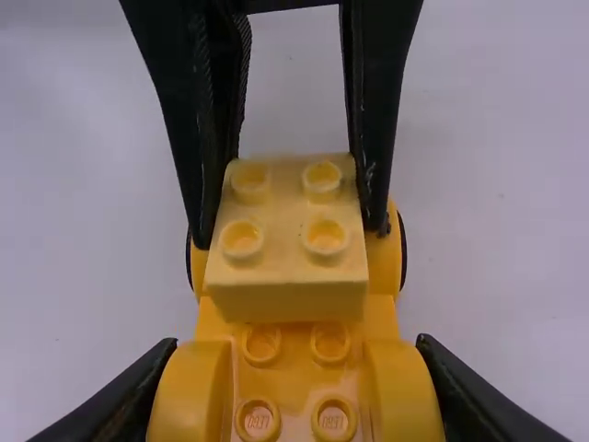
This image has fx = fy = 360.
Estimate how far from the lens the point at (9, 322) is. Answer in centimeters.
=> 11.6cm.
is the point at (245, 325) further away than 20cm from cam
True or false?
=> False.
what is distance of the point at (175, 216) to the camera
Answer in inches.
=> 5.6in.
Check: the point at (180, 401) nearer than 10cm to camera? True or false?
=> True.
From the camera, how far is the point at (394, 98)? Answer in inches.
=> 2.8in.
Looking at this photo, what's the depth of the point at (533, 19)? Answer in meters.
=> 0.236m.
